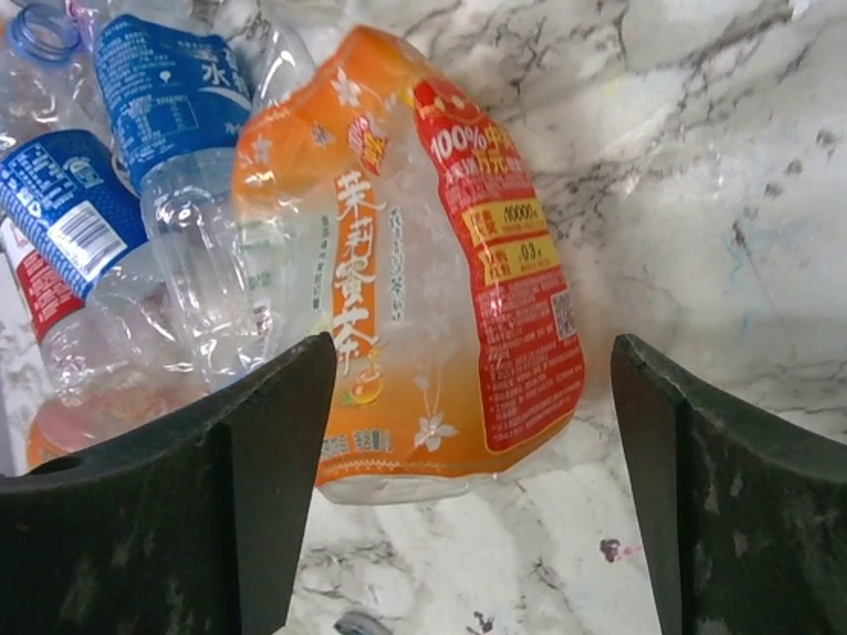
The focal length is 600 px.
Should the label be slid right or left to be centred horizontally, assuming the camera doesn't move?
Right.
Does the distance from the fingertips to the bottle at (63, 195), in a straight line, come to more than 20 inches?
No.
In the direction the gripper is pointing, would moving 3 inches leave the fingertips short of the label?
Yes.
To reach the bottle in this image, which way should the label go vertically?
Down.
